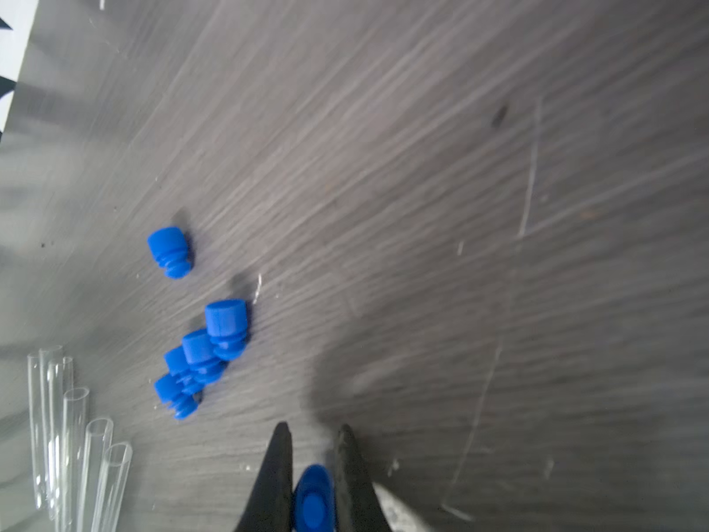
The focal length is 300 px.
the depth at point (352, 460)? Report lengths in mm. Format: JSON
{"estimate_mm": 78}
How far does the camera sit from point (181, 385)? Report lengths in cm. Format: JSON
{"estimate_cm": 12.7}
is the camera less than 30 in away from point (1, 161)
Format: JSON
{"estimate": true}
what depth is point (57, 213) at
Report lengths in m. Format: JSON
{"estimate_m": 0.236}
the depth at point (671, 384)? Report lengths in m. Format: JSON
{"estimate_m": 0.062}
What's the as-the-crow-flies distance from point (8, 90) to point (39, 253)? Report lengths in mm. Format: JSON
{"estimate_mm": 216}
